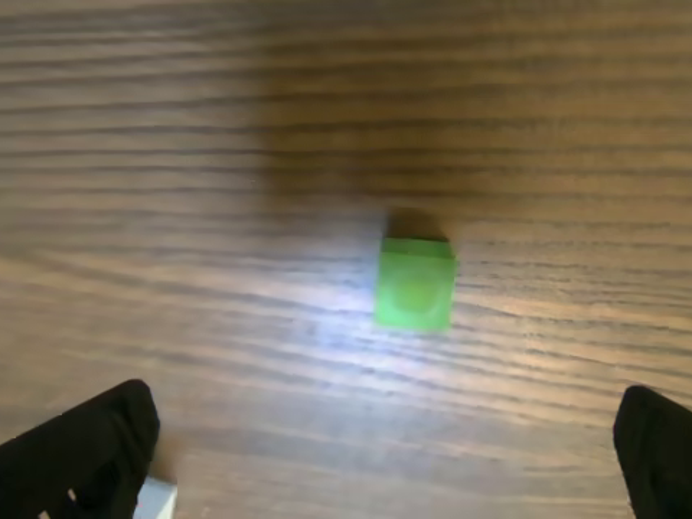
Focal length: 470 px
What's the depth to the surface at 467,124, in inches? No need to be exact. Approximately 7 inches
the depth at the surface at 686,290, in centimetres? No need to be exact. Approximately 18 centimetres
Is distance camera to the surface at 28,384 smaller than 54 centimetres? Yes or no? Yes
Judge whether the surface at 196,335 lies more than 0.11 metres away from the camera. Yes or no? Yes
